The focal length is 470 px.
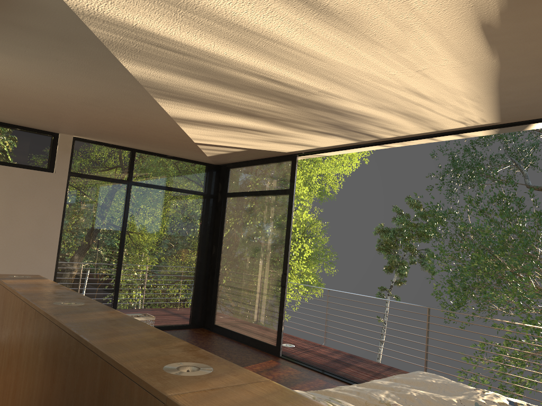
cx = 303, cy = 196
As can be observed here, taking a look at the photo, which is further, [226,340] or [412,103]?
[226,340]

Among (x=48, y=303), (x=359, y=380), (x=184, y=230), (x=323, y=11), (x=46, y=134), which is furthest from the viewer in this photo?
(x=184, y=230)

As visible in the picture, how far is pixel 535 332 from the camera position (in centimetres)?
693

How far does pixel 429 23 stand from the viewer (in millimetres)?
1512

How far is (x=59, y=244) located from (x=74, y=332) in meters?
4.65

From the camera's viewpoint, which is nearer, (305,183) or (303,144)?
(303,144)

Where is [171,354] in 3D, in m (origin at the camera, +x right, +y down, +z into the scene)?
(-0.42, 0.51, 1.49)

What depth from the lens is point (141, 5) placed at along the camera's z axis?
1.30 meters

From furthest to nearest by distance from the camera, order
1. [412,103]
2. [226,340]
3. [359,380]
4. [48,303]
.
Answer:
[226,340] > [359,380] > [412,103] > [48,303]

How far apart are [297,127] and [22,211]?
12.3 feet

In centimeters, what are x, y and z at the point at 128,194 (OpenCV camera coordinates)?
(-238, -2, 636)

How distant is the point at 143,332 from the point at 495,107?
2521 mm

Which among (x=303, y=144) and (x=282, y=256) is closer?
(x=303, y=144)

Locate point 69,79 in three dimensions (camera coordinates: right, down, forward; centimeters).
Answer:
(-116, -58, 231)

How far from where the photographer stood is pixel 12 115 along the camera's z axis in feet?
14.6

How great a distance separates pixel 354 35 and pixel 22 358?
2.12 meters

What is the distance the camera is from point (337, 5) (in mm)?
1344

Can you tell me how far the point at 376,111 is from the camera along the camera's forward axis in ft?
10.1

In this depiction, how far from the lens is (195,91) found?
2.35m

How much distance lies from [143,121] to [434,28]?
2.51 meters

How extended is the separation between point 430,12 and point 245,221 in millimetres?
5343

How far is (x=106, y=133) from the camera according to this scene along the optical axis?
4850 mm

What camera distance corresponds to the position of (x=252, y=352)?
5727mm
